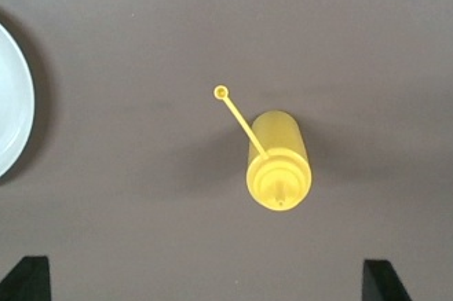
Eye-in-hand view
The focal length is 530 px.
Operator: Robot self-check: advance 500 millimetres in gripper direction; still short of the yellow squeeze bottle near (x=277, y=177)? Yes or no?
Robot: no
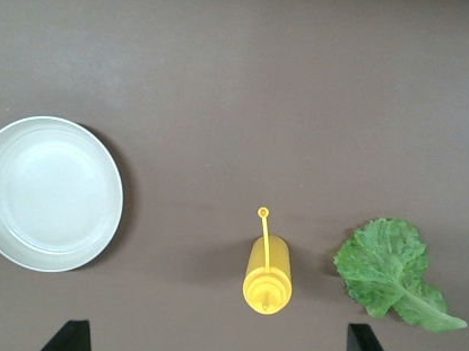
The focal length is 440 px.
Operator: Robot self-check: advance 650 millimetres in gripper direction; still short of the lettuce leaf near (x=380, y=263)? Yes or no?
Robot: no
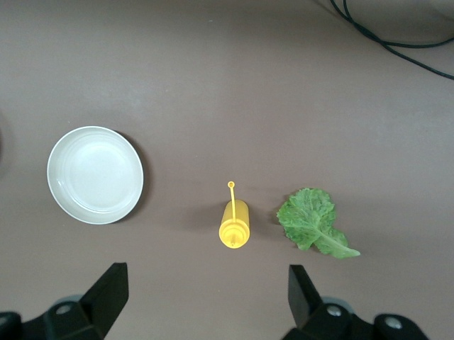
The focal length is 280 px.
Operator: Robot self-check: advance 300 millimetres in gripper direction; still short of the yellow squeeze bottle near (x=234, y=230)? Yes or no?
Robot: no
